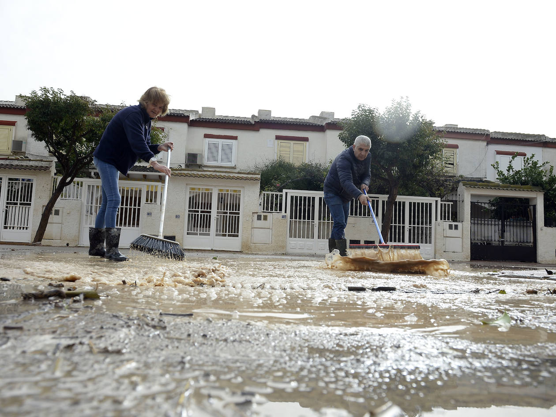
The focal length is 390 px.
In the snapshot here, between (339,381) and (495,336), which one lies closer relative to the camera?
(339,381)

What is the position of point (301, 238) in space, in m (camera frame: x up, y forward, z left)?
(-1.08, 14.08, -0.84)

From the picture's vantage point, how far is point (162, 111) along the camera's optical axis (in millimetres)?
4544

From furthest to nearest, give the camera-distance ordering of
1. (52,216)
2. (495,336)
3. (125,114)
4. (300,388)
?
(52,216), (125,114), (495,336), (300,388)

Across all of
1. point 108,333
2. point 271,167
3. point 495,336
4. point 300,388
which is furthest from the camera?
point 271,167

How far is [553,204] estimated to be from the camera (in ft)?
53.8

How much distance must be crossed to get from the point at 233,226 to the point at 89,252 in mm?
9477

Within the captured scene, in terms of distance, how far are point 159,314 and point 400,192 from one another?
1713 cm

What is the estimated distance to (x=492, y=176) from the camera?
22527 mm

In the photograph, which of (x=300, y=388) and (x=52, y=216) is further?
(x=52, y=216)

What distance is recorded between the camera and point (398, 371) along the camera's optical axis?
99 cm

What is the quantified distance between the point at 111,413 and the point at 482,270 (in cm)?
686

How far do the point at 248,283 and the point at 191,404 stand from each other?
6.79 ft

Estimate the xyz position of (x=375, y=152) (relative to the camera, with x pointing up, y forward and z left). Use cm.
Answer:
(214, 1493, -369)

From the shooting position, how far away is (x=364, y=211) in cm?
1485

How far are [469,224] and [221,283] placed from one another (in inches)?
560

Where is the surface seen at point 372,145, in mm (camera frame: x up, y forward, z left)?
(2387, 14986, -3582)

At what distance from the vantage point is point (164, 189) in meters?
5.10

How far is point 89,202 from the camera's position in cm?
1390

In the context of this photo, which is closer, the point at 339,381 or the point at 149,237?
the point at 339,381

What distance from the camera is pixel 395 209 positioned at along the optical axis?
15.1 metres

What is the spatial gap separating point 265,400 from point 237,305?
1.05m

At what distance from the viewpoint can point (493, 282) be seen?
3693 mm
